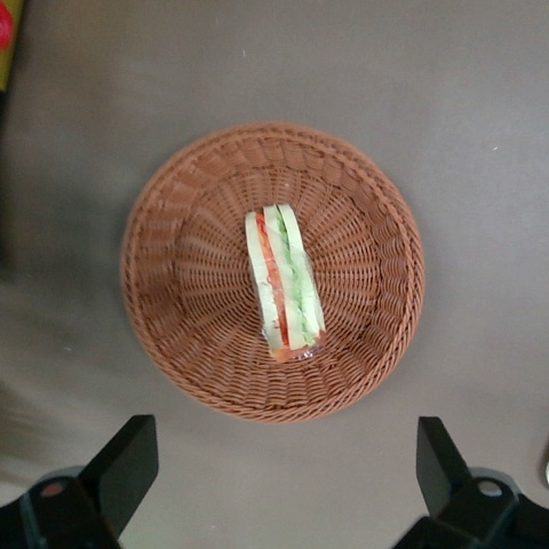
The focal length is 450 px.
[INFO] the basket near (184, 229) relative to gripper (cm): left: 13.1, then up: 5.5, then forward: 31.3
